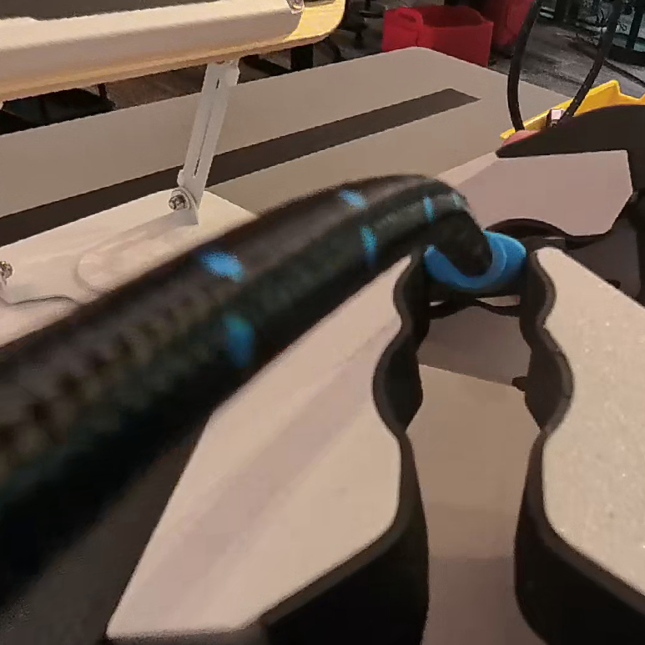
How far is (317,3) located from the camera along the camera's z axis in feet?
1.464

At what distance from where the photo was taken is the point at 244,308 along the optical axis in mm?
64

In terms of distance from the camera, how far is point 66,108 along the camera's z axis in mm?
2283

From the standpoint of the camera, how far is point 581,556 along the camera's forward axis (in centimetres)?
6.5

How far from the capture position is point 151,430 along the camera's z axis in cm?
6.0

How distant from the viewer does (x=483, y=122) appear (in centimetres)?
75.6

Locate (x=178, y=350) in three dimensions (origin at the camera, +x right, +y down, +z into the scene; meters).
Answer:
(-0.011, 0.002, 0.060)

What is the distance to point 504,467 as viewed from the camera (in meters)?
0.350

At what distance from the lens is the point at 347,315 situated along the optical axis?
10.8 centimetres

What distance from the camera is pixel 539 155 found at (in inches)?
7.24
